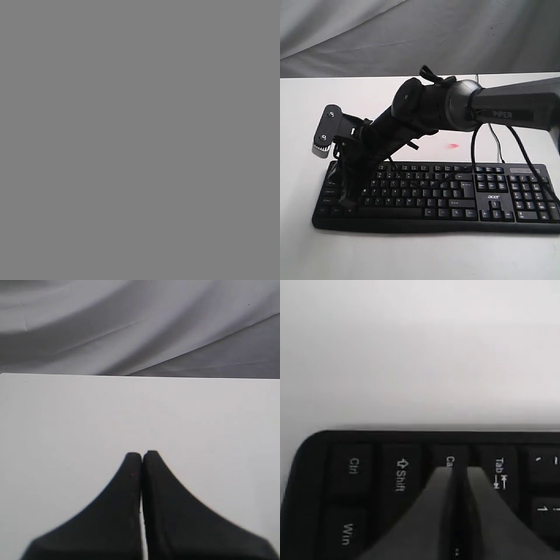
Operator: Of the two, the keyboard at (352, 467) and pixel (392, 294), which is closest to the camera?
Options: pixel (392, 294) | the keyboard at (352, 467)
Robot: the keyboard at (352, 467)
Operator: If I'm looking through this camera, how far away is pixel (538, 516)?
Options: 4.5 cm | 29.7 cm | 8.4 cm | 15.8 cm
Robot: 15.8 cm
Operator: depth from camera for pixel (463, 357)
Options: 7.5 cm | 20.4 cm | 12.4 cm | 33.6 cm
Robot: 20.4 cm
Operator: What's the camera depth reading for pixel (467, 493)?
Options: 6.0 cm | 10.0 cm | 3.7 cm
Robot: 10.0 cm
